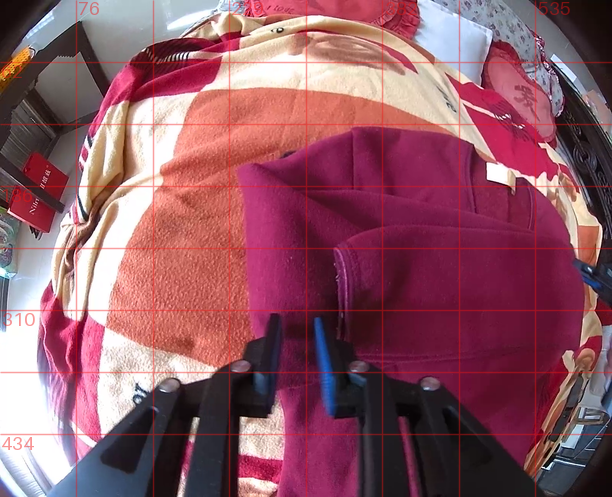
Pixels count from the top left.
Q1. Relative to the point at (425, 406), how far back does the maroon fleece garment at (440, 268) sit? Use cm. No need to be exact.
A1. It's 8 cm deeper.

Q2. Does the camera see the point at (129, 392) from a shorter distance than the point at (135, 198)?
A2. yes

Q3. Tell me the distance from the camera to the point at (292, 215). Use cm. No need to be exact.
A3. I'd estimate 13 cm.

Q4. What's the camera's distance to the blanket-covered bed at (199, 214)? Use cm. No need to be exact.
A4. The camera is 17 cm from the blanket-covered bed at (199, 214).

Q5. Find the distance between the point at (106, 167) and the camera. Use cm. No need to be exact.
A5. The depth is 16 cm.

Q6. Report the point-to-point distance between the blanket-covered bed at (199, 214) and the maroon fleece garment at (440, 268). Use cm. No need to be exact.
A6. 18 cm or so.

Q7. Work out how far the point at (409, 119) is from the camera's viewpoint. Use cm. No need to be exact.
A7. Depth: 17 cm.

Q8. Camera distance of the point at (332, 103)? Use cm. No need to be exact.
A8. It's 17 cm away.

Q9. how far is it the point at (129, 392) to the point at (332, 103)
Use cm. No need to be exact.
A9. They're about 30 cm apart.

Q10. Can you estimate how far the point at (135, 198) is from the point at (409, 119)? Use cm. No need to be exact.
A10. Somewhere around 26 cm.

